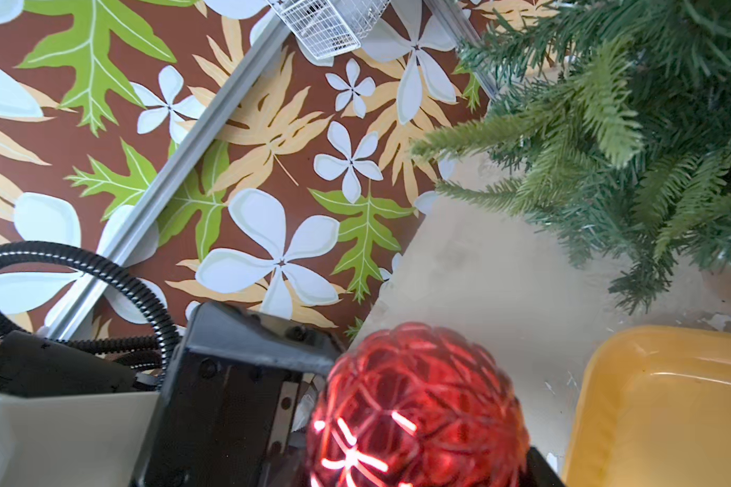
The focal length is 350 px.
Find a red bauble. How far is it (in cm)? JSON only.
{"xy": [416, 445], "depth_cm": 6.9}
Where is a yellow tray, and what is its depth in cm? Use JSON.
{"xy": [728, 456], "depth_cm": 27.4}
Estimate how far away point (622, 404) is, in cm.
33.7
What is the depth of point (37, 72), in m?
0.452
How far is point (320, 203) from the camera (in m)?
0.693
